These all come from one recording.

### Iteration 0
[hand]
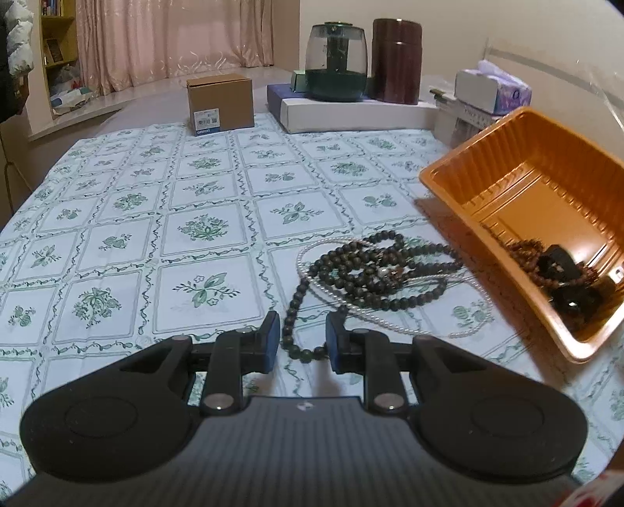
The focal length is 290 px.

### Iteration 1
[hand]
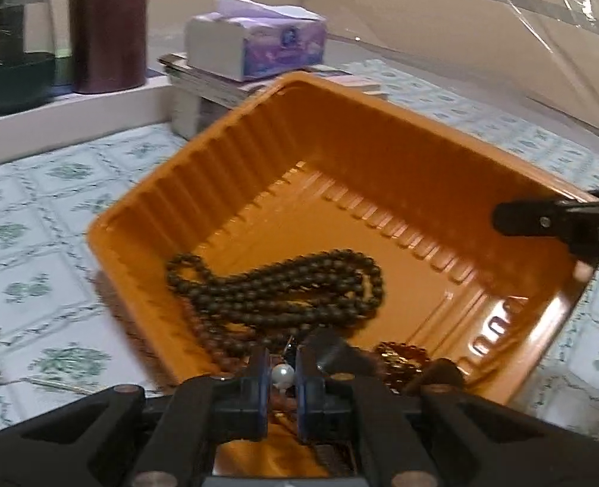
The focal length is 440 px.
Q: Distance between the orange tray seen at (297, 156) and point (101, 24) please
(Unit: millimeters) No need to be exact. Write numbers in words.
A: Three hundred fifty-one millimetres.
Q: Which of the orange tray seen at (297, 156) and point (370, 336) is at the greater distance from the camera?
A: The orange tray seen at (297, 156).
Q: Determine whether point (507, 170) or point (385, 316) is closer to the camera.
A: Point (507, 170).
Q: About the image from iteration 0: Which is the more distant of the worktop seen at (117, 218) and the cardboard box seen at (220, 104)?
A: The cardboard box.
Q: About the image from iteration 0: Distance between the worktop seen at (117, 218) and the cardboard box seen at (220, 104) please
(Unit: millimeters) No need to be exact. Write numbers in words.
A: Three hundred fifteen millimetres.
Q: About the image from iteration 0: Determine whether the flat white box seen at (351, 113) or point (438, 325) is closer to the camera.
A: Point (438, 325).
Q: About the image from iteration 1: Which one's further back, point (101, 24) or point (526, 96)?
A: Point (526, 96).
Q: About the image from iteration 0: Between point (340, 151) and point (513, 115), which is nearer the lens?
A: Point (513, 115).
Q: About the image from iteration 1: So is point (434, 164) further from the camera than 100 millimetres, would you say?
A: Yes.
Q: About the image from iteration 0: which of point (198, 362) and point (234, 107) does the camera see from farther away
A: Point (234, 107).
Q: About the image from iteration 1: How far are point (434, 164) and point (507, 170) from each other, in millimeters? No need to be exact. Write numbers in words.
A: Fifty-one millimetres.
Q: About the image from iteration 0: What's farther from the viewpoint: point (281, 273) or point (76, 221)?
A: Point (76, 221).
